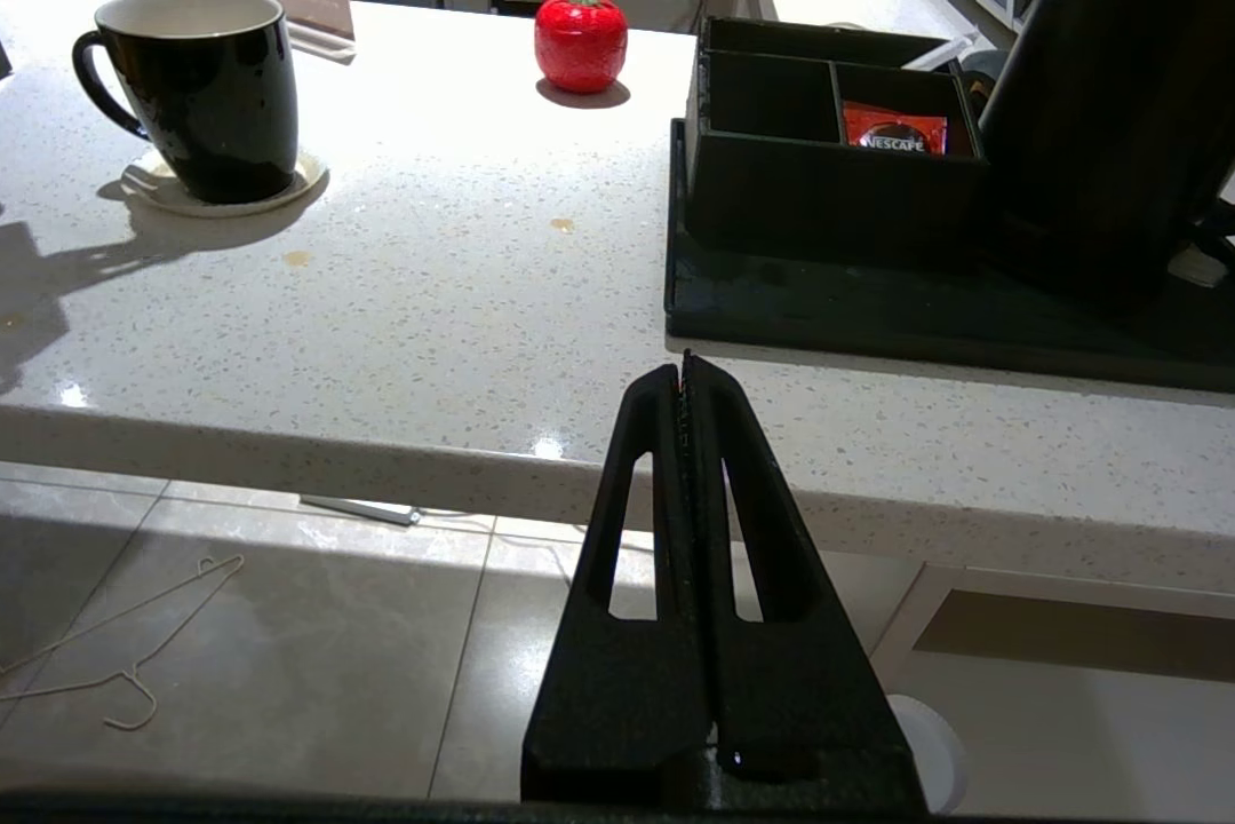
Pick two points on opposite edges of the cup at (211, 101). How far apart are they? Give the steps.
Actual size ≈ 12.0 cm
Edge pixels: (92, 101), (295, 101)
Size in the image = 295 − 92 = 203 px
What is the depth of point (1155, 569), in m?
0.307
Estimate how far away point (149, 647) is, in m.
1.130
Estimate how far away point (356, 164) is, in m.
0.479
